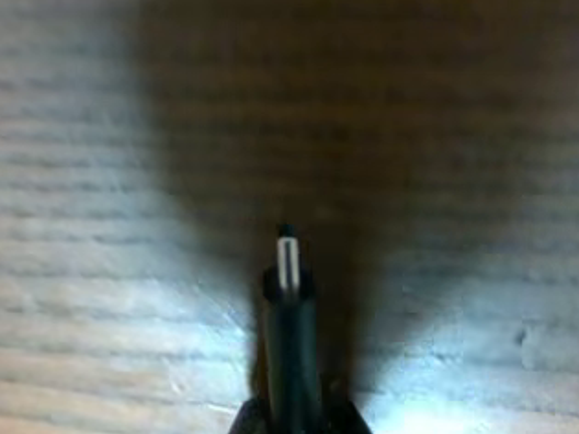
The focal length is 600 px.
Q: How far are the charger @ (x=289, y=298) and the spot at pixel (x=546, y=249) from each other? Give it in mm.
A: 32 mm
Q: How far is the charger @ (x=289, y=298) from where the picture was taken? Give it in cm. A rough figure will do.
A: 8 cm
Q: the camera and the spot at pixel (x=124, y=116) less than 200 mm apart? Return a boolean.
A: true
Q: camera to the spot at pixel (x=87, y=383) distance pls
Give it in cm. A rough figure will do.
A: 10 cm
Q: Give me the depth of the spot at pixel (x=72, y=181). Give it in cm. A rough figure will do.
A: 8 cm
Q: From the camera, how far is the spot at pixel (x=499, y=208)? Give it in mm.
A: 70 mm
